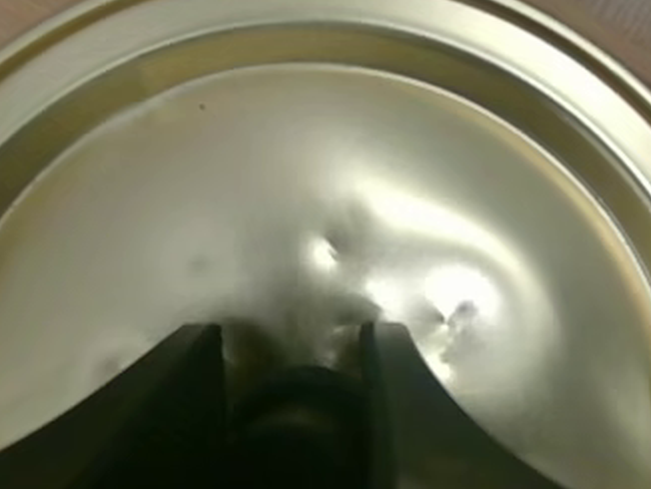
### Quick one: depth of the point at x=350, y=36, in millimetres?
Around 131 millimetres

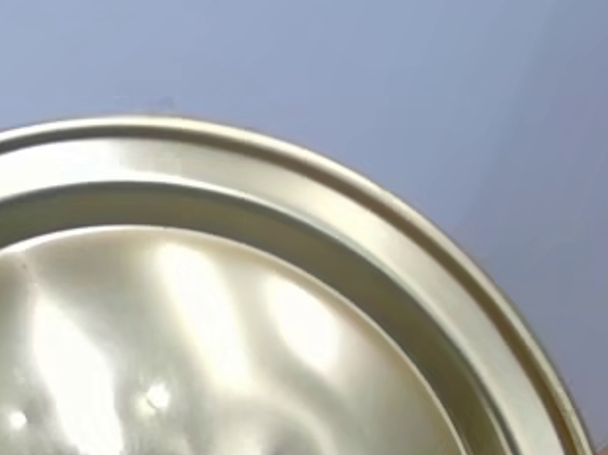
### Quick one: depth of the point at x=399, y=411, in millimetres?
Around 137 millimetres

